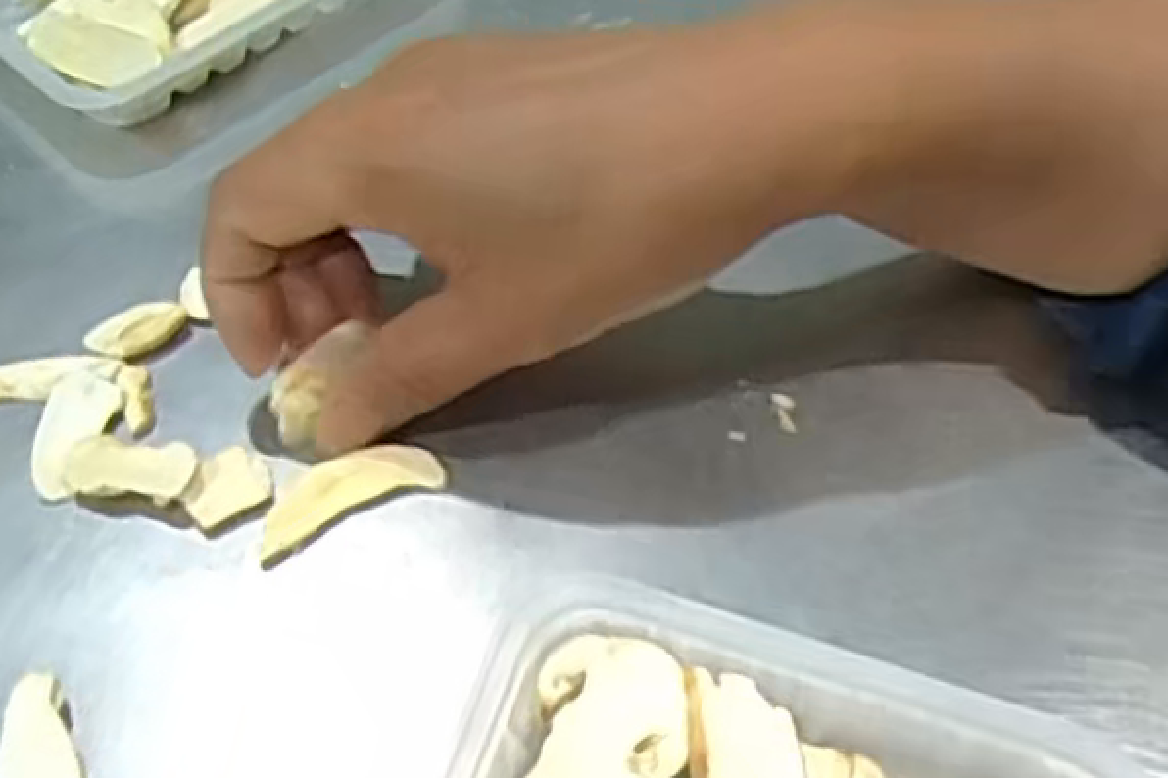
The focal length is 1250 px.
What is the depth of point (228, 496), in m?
0.302
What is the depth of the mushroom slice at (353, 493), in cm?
30.1
